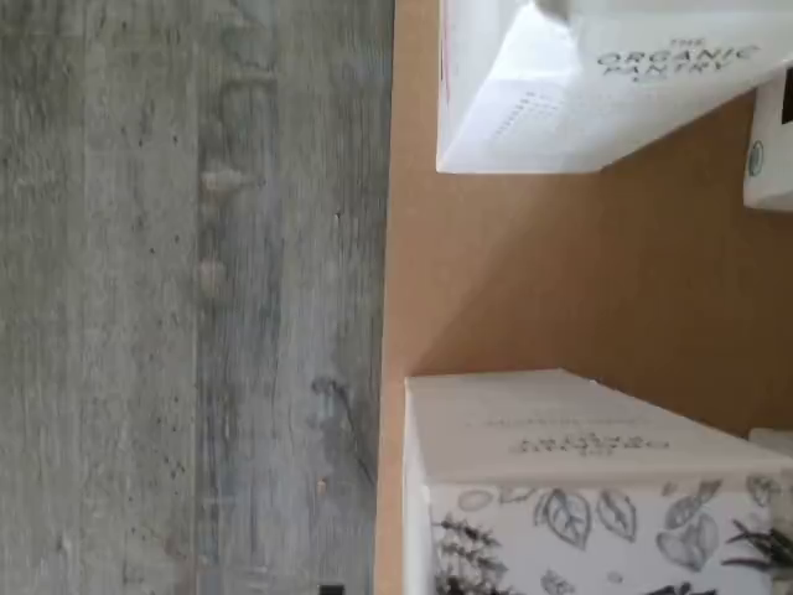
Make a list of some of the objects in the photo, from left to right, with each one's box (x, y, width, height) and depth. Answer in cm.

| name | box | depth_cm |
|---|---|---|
| brown cardboard sheet | [375, 0, 418, 595] | 30.7 |
| white spice box | [403, 371, 390, 224] | 12.2 |
| white spice box | [436, 0, 357, 174] | 16.5 |

